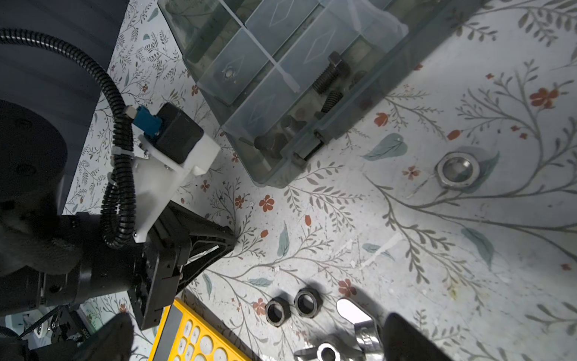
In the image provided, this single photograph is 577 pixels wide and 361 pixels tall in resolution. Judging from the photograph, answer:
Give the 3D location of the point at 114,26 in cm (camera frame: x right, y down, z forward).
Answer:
(-39.9, -33.0, 53.2)

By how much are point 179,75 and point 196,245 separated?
266mm

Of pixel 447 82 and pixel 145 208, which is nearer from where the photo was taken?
pixel 145 208

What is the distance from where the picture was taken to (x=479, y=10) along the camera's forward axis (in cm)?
21.3

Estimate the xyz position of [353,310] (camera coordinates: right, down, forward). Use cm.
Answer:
(4.8, 9.3, 19.9)

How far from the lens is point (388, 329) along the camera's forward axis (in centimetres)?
9.8

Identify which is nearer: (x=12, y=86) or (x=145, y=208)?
(x=145, y=208)

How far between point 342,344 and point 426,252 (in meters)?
0.092

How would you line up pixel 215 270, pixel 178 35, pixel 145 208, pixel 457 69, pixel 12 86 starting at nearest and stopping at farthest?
pixel 145 208
pixel 457 69
pixel 215 270
pixel 178 35
pixel 12 86

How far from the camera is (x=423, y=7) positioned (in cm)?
22.8

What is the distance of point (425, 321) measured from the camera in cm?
19.2

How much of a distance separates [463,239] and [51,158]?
0.252m

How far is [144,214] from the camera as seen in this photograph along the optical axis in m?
0.164

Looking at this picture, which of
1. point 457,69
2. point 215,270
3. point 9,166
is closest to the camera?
point 9,166

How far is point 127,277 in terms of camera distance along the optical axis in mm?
171

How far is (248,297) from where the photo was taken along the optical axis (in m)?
0.253

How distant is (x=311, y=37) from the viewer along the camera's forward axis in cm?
21.4

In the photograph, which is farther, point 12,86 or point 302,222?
point 12,86

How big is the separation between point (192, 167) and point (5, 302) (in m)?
0.129

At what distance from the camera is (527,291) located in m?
0.174

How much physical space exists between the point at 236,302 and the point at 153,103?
314mm

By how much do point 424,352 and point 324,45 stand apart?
0.717 ft

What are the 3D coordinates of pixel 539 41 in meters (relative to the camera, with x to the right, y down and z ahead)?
(0.168, -0.088, 0.194)
